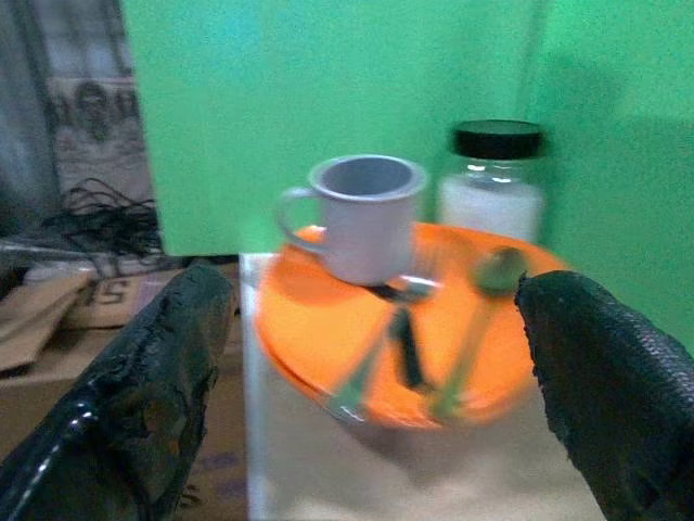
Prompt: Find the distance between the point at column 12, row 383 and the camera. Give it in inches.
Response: Around 24.0 in.

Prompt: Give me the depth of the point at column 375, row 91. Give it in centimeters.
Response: Estimated at 47.9 cm.

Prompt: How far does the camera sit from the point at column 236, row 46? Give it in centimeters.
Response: It's 45.5 cm away.

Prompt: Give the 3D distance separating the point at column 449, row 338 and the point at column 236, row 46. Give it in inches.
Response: approx 14.5 in

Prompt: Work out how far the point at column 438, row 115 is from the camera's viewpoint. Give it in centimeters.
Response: Roughly 49.4 cm.

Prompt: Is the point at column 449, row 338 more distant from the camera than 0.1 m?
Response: Yes

